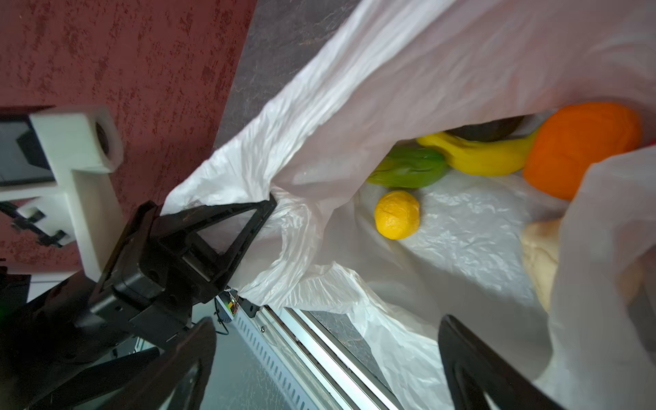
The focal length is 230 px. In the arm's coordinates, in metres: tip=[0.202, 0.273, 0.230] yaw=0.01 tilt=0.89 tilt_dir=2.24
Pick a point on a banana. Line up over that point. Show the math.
Banana: at (478, 159)
Going straight down, the gripper lands at: (438, 281)
Error right in the image ~ 0.053 m
Error up in the image ~ 0.117 m
Image right, in the arm's axes = (cos(yaw), sin(yaw)) = (cos(0.01), sin(0.01)) = (1.000, 0.010)
Image up, in the arm's axes = (-sin(yaw), cos(yaw)) = (-0.010, 1.000)
Move = error right * image right + error up * image up = 0.053 * (1.000, 0.010) + 0.117 * (-0.010, 1.000) = (0.052, 0.118) m
New position = tip + move = (0.202, 0.273) + (0.052, 0.118) = (0.254, 0.391) m
Distance to move = sqrt(0.052**2 + 0.118**2) = 0.129 m
Lined up to begin with (within 0.02 m)? 0.129 >= 0.02, so no
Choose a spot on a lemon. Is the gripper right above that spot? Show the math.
Lemon: at (396, 215)
Going straight down, the gripper lands at: (438, 281)
Error right in the image ~ -0.030 m
Error up in the image ~ 0.068 m
Image right, in the arm's axes = (cos(yaw), sin(yaw)) = (cos(0.01), sin(0.01)) = (1.000, 0.010)
Image up, in the arm's axes = (-sin(yaw), cos(yaw)) = (-0.010, 1.000)
Move = error right * image right + error up * image up = -0.030 * (1.000, 0.010) + 0.068 * (-0.010, 1.000) = (-0.031, 0.068) m
New position = tip + move = (0.202, 0.273) + (-0.031, 0.068) = (0.171, 0.341) m
Distance to move = sqrt((-0.031)**2 + 0.068**2) = 0.075 m
Lined up (within 0.02 m)? 0.075 >= 0.02, so no
